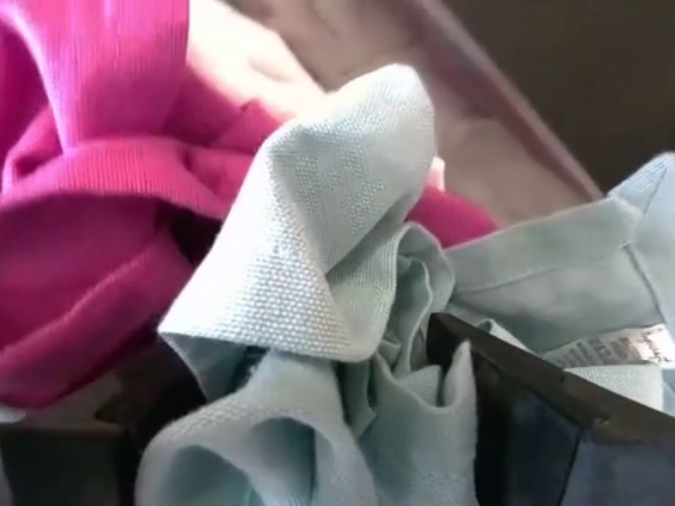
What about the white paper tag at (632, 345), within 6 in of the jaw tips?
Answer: yes
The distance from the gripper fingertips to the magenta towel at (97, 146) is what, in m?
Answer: around 0.065 m
